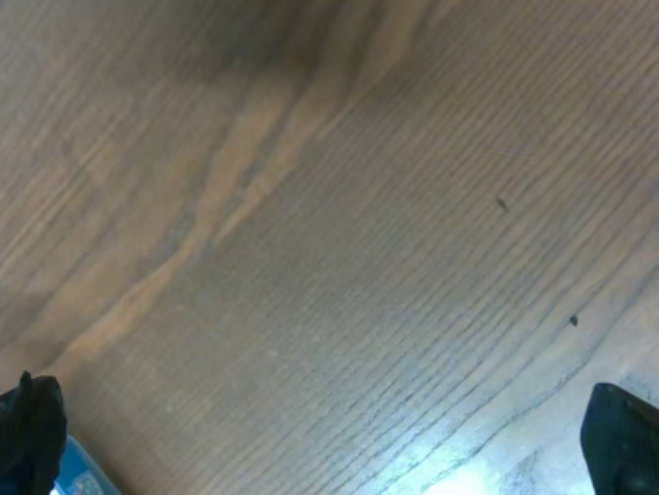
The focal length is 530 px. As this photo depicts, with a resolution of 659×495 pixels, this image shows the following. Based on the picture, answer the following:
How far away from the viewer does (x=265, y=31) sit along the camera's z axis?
26.3cm

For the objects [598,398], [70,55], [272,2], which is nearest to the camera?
[598,398]

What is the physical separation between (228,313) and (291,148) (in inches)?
3.60

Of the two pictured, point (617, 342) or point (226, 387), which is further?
point (226, 387)

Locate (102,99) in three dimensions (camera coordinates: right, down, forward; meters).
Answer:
(-0.124, -0.081, 0.281)

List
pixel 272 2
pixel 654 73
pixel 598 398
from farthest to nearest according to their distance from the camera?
pixel 272 2 > pixel 654 73 > pixel 598 398

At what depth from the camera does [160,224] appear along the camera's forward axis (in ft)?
0.915

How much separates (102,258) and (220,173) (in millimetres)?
82

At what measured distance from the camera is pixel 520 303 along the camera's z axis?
24.8 cm

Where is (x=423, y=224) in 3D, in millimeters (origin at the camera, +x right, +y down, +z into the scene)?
(46, -11, 254)

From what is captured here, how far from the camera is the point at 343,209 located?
0.855 feet

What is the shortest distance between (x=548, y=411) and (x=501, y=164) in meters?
0.118

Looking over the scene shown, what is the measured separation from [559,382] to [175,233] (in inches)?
8.05

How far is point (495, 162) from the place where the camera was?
24.6cm

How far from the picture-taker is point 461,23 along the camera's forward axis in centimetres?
24.6

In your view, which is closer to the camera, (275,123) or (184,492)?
(275,123)

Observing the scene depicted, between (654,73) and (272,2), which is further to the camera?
(272,2)

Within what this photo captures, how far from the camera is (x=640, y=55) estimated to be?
23.3 centimetres

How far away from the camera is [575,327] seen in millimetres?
245

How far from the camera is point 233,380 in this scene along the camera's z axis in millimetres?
276

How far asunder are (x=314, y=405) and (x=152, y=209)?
133mm

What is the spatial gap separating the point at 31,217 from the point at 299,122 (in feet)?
0.537

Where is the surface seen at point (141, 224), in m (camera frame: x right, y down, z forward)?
(-0.102, -0.013, 0.281)
